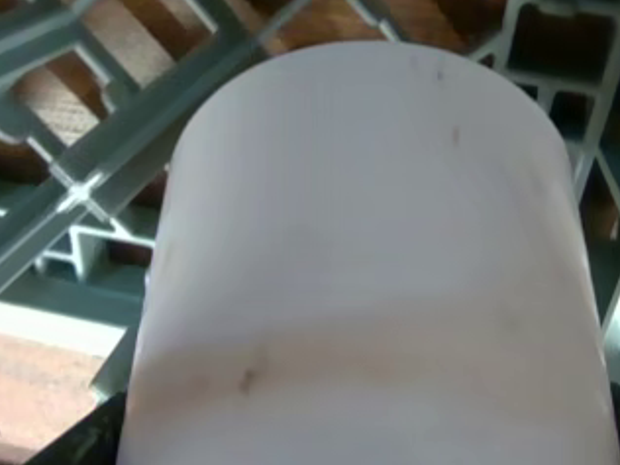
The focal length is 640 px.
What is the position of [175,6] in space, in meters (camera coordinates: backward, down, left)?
(-0.188, -0.066, 0.039)

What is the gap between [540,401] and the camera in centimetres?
7.7

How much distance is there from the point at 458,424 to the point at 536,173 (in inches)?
1.71

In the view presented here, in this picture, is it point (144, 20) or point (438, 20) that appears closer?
point (438, 20)

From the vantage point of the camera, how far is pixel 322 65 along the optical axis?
0.10m

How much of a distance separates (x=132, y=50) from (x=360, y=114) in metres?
0.13

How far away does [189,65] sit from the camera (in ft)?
0.49

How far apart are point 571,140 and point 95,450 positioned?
0.439ft

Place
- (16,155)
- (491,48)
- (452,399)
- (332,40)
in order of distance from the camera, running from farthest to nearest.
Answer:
(16,155), (332,40), (491,48), (452,399)

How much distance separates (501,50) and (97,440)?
0.12 m

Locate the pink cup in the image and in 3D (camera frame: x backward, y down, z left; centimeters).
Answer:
(375, 293), at (-8.1, 0.8, -0.8)

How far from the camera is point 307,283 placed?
8.3 centimetres

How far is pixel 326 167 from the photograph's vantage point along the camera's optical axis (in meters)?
0.09

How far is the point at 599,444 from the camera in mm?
77

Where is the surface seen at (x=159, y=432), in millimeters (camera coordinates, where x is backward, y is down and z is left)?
(-82, 24, 18)

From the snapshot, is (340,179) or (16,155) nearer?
(340,179)

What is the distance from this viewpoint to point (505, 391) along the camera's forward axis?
0.08m

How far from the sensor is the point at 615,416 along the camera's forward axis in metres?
0.08
